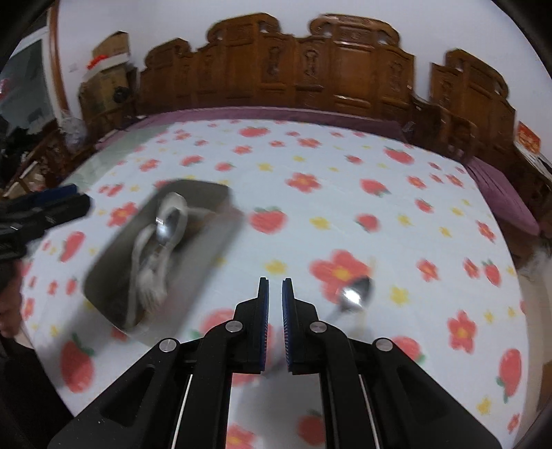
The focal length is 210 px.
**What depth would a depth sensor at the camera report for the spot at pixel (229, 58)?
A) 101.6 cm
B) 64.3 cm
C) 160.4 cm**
A

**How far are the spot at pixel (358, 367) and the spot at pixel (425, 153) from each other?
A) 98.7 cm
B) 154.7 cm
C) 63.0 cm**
C

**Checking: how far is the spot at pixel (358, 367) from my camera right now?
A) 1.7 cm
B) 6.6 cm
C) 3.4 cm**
B

